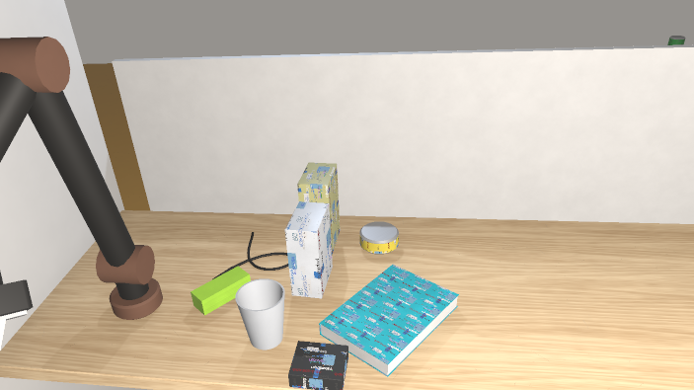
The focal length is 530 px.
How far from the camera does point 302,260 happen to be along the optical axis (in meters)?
0.99

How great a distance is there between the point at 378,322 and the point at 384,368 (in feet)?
0.30

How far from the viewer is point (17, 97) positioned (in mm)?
680

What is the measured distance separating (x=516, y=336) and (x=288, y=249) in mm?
428

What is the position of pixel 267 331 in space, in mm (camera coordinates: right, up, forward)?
(-135, -230, 886)

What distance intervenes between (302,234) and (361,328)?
19.6 cm

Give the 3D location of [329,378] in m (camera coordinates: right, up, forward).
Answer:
(-0.028, -0.286, 0.820)

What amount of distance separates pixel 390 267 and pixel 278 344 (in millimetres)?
276

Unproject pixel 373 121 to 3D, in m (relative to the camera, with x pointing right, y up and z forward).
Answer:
(0.066, 0.183, 1.347)

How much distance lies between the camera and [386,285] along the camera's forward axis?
1013mm

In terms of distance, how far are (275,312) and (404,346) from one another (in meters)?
0.22

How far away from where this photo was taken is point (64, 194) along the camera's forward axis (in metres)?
1.11

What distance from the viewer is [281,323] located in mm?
906

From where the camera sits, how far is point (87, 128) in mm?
1190

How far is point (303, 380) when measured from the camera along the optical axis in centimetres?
83.0

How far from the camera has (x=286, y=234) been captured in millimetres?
965

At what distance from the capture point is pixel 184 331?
0.96 metres
